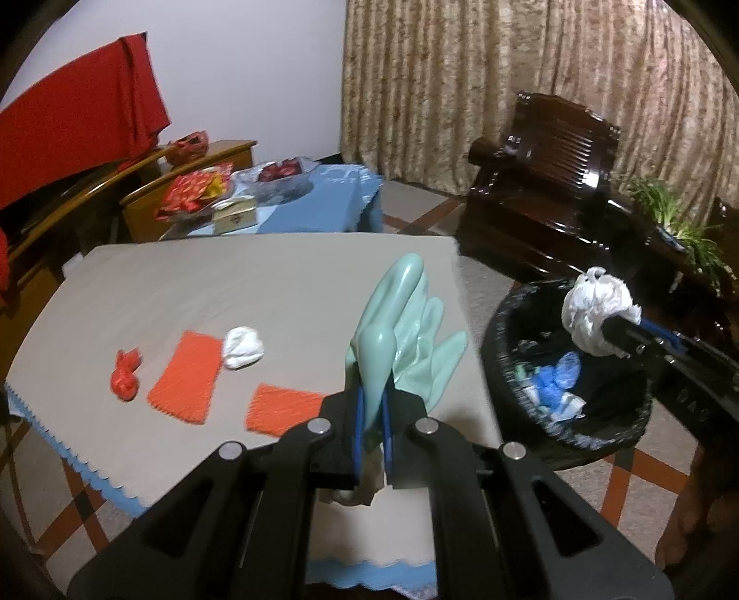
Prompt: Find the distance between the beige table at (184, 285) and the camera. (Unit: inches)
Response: Close to 20.1 inches.

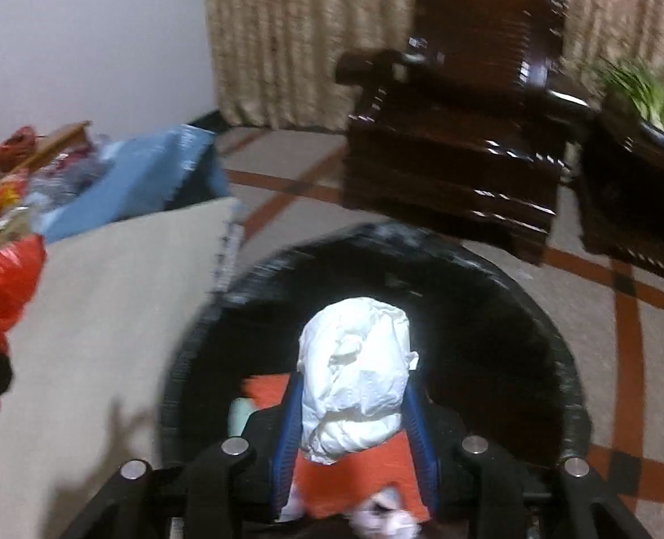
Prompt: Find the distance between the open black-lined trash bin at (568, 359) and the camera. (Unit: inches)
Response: Close to 8.6 inches.

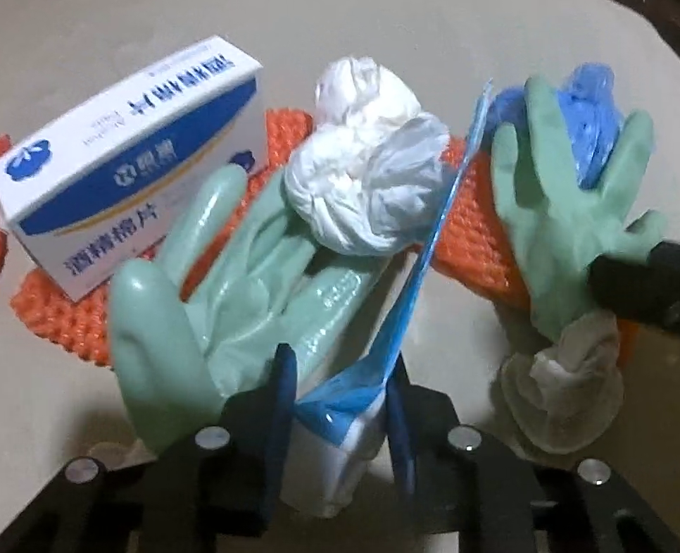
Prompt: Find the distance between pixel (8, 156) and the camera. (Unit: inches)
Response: Close to 4.3 inches.

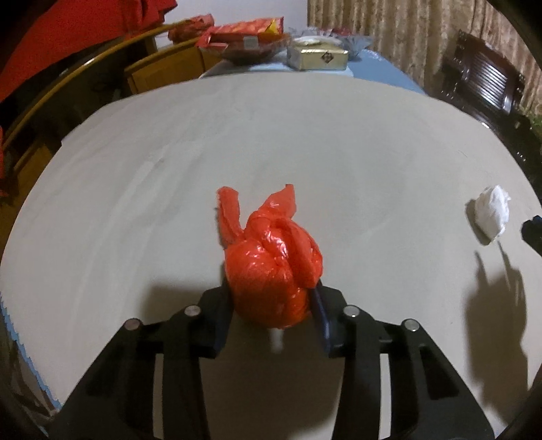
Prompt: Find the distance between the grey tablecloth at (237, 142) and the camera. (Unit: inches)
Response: Close to 8.5 inches.

